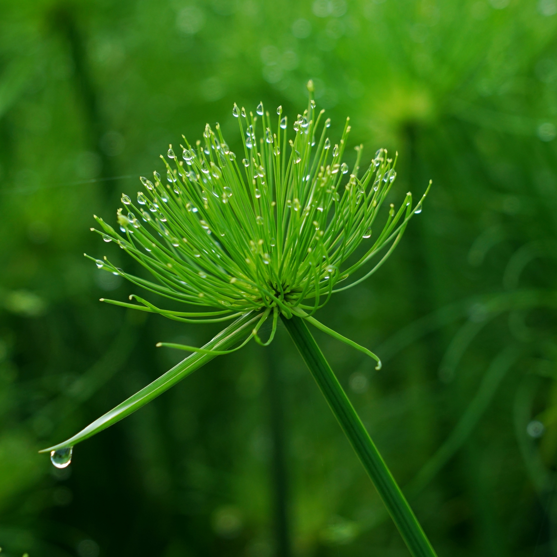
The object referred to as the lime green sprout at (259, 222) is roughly seventy-eight millimetres long.
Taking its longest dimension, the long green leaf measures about fifty-five millimetres.
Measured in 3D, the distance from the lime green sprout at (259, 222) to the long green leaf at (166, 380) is forty millimetres.
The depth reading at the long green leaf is one hundred eighty-five millimetres.
